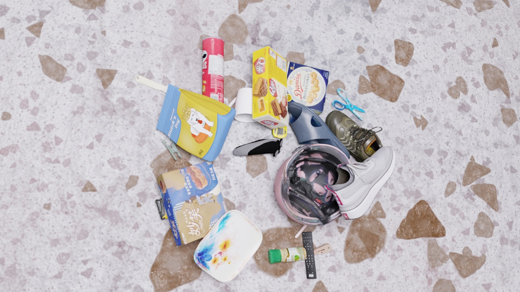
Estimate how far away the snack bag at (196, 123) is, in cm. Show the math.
Opposite edges: (160, 110), (226, 137)
Physical span ~ 20.6 cm
Span in the image = sqrt((226 - 160)**2 + (137 - 110)**2) = 71 px
Focal length ~ 370 px
Depth = focal length * physical span / span in the image = 370 * 20.6 / 71 = 107.4 cm
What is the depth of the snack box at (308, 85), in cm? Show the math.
Opposite edges: (326, 70), (317, 114)
Physical span ~ 14.7 cm
Span in the image = sqrt((326 - 317)**2 + (114 - 70)**2) = 45 px
Depth = focal length * physical span / span in the image = 370 * 14.7 / 45 = 120.9 cm
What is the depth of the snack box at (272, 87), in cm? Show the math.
Opposite edges: (270, 47), (270, 128)
Physical span ~ 25.2 cm
Span in the image = 128 - 47 = 81 px
Depth = focal length * physical span / span in the image = 370 * 25.2 / 81 = 115.1 cm
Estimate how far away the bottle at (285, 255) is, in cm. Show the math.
Opposite edges: (268, 256), (306, 253)
Physical span ~ 11.5 cm
Span in the image = sqrt((306 - 268)**2 + (256 - 253)**2) = 38 px
Depth = focal length * physical span / span in the image = 370 * 11.5 / 38 = 112.0 cm
